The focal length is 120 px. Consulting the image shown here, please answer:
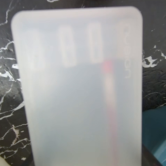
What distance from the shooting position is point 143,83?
6.95 inches

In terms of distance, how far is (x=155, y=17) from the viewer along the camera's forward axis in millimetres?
154

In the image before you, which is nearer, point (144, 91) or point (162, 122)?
point (162, 122)

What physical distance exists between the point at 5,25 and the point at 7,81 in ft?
0.194

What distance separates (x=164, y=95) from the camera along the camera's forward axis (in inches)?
7.42

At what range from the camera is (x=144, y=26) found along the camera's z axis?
0.155 metres

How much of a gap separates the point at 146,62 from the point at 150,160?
0.434 feet

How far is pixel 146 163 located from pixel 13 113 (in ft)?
0.508

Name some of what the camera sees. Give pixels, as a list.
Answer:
- frosted white pencil case (77, 96)

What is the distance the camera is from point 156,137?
0.400 feet

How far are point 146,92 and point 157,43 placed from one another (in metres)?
0.071

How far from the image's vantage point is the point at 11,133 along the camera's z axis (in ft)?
0.538

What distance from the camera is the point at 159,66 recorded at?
174 millimetres

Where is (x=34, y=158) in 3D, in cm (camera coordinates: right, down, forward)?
(-2.9, 4.3, 7.4)

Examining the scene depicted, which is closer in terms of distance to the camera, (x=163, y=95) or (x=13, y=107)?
(x=13, y=107)

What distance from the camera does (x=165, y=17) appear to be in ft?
0.513

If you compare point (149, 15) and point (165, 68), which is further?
point (165, 68)

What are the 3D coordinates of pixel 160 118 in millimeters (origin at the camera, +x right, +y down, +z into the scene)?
(97, 42, 140)
